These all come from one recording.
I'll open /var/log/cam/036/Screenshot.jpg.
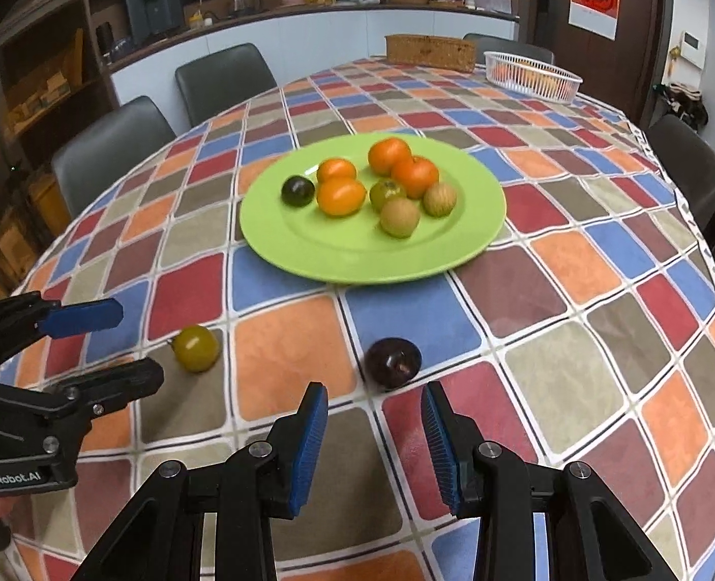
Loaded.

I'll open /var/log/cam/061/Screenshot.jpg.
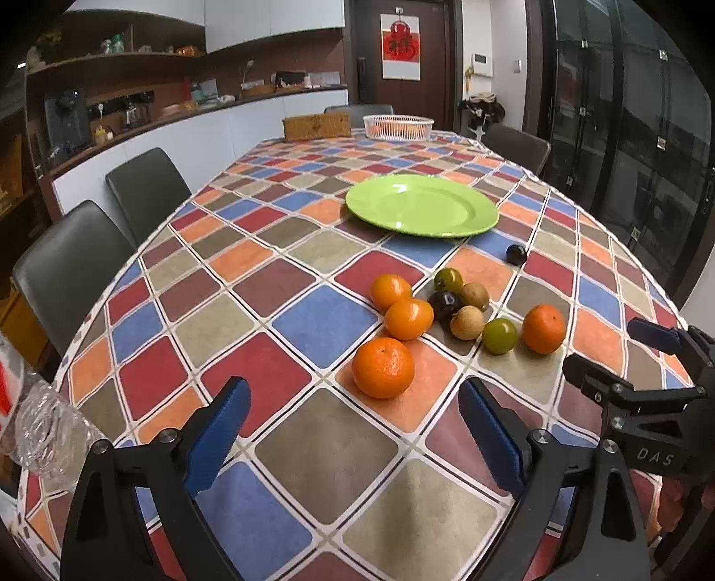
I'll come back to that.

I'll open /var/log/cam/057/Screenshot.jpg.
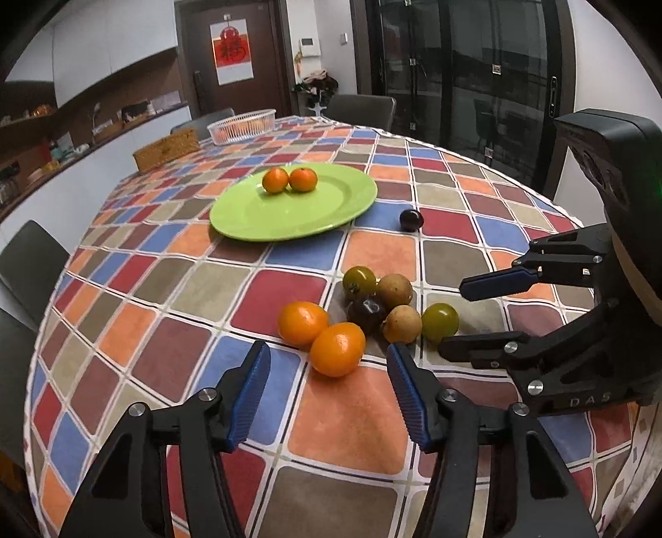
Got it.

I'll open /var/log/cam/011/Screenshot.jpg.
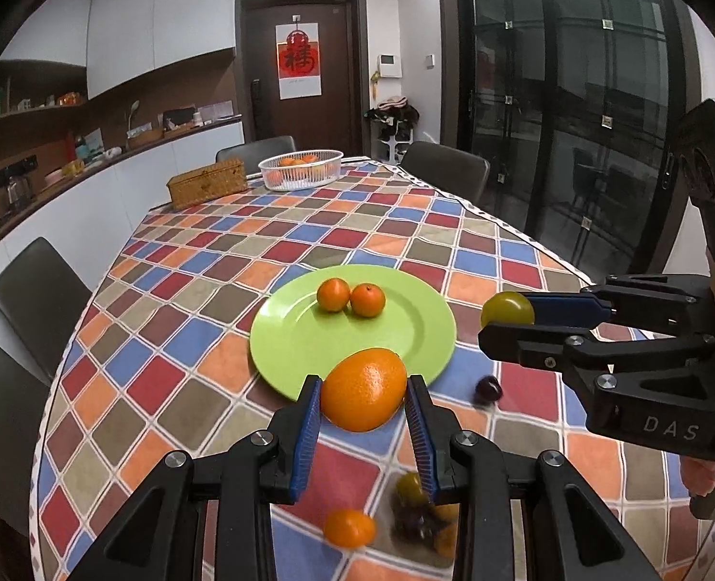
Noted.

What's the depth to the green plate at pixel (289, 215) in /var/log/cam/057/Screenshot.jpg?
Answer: 30.2 cm
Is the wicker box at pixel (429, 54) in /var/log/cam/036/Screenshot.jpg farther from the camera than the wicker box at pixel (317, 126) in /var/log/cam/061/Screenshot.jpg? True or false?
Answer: false
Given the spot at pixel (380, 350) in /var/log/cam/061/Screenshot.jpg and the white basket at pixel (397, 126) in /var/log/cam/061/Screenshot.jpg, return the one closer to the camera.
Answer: the spot at pixel (380, 350) in /var/log/cam/061/Screenshot.jpg
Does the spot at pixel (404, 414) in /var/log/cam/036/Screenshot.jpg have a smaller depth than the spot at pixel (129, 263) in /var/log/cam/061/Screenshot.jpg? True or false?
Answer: true
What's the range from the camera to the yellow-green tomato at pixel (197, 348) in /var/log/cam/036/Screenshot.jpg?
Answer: 16.0 cm
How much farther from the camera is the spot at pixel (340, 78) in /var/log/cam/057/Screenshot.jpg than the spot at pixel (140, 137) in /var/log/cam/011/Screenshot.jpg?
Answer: 31.5 cm
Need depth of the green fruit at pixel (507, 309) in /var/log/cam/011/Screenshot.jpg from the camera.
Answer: 12.7 cm
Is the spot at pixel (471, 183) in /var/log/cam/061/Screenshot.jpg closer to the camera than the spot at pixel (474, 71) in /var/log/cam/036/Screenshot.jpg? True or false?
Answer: true
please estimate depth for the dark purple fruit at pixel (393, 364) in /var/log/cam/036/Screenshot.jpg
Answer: 14.7 cm
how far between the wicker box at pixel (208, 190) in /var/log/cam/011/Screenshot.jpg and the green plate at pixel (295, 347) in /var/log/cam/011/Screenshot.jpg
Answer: 73.3 cm
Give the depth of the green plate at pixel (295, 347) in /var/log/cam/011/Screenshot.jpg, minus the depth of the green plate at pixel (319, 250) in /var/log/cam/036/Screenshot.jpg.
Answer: 9.3 cm
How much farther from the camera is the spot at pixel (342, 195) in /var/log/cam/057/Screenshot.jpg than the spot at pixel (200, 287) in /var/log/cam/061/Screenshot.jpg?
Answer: 5.4 cm
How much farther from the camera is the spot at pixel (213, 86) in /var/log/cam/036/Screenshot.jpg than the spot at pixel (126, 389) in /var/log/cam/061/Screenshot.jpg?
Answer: 67.2 cm
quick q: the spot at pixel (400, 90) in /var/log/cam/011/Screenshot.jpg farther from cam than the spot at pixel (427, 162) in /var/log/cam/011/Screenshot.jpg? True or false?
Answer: true
